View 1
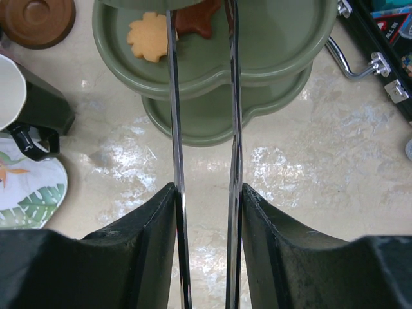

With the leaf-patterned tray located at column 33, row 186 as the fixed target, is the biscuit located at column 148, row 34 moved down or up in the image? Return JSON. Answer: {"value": "down"}
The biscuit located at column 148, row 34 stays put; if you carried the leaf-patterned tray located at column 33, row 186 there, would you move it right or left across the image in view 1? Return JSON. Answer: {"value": "right"}
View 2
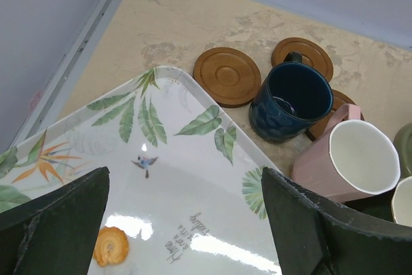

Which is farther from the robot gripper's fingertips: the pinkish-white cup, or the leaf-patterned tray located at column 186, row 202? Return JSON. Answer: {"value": "pinkish-white cup"}
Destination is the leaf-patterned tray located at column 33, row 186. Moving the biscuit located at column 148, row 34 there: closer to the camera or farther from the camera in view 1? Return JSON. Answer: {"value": "farther"}
